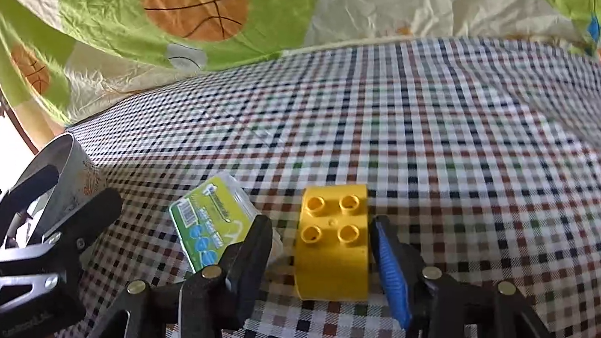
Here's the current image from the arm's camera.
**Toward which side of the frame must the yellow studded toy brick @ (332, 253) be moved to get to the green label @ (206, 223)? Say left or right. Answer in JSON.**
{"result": "left"}

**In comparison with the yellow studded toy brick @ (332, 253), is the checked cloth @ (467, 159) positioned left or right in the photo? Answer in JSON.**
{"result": "right"}

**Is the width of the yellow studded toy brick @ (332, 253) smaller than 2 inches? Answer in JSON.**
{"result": true}

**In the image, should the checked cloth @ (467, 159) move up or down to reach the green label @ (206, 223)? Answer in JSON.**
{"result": "down"}

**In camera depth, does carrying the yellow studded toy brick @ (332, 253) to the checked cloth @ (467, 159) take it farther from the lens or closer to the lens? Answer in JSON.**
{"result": "farther"}

